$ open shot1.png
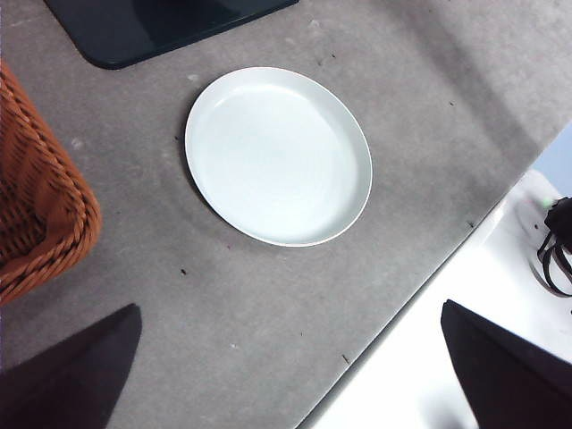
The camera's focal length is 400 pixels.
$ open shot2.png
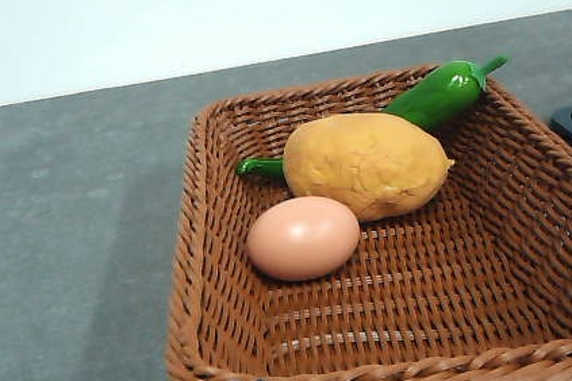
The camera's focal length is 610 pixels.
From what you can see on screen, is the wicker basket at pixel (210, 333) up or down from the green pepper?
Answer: down
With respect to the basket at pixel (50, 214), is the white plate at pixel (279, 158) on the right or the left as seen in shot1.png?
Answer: right
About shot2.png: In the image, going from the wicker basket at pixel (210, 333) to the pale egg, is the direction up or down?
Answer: up
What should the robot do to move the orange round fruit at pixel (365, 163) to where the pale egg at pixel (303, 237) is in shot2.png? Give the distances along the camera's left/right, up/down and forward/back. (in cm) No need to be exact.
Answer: 4 left; 4 down; 2 back
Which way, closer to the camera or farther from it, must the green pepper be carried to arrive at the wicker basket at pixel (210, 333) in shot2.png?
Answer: closer
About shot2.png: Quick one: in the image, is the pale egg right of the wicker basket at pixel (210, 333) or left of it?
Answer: right
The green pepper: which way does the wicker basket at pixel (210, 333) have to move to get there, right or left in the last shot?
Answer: right
